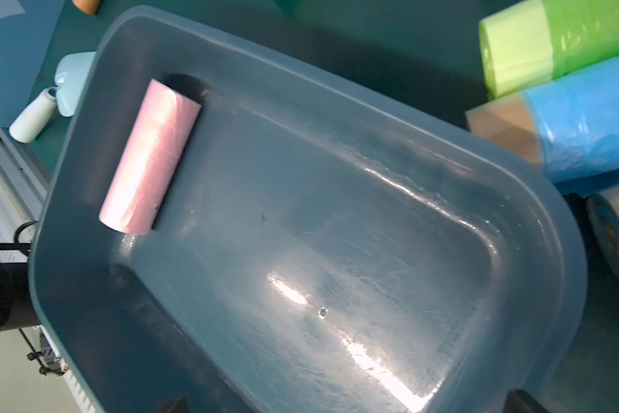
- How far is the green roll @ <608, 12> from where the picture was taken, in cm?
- Looks like 14.2cm.
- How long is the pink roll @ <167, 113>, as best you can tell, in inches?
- close to 4.9in
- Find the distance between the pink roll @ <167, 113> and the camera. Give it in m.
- I'd estimate 0.267m.
